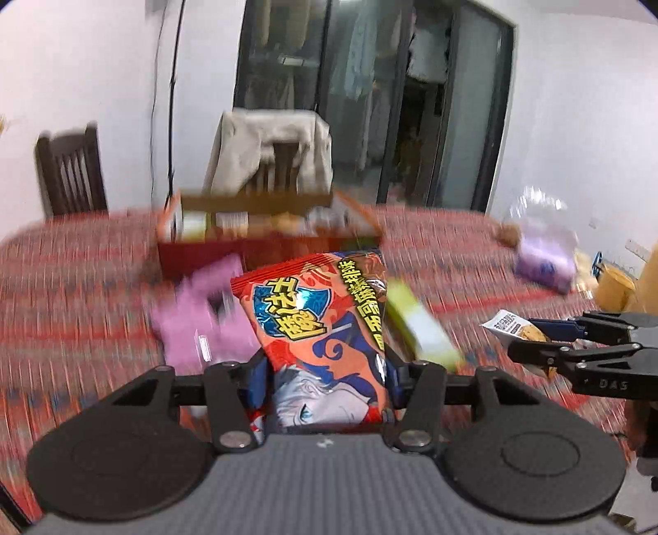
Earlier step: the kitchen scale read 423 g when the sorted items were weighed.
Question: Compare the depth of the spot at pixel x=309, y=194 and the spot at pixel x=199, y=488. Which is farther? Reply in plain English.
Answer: The spot at pixel x=309, y=194, it's more distant.

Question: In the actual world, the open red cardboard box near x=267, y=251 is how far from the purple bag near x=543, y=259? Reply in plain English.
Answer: Somewhere around 51.4 cm.

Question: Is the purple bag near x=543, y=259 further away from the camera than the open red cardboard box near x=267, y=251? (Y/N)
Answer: Y

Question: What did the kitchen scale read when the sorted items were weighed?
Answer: The kitchen scale read 423 g.

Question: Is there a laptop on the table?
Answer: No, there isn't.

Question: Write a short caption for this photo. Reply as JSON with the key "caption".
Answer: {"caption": "A robot gripper holding a snack packet above a table with a patterned cloth"}

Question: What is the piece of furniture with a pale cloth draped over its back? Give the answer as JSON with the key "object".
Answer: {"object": "chair"}

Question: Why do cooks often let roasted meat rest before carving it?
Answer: Resting helps the meat keep more of its juices when it is cut.

